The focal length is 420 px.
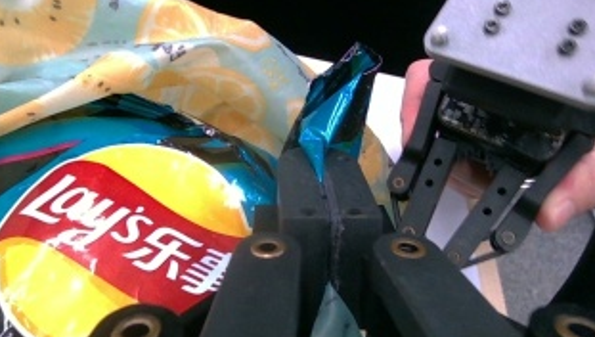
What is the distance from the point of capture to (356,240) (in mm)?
80

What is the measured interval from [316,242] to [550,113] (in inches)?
3.92

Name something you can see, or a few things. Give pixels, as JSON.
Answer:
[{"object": "chip bag", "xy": [117, 242]}]

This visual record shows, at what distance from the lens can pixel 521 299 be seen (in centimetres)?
106.0

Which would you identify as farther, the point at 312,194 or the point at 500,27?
the point at 500,27

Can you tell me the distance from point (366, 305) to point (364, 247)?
1.1 centimetres

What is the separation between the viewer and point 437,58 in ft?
0.443

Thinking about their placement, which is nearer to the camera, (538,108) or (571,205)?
(538,108)

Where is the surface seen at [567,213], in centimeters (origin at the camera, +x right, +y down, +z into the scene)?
(10.6, 1.8, 17.0)

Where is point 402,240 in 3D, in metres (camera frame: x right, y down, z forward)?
(0.018, 0.012, 0.074)

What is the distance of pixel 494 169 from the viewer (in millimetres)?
178

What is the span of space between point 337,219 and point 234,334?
34 millimetres

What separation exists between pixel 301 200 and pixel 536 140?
11.9 centimetres

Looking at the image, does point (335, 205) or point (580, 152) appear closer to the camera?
point (335, 205)

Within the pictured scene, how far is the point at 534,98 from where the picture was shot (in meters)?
0.137

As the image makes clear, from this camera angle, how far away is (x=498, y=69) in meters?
0.124

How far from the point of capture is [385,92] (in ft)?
1.252

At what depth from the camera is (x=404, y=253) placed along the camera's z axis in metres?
0.070
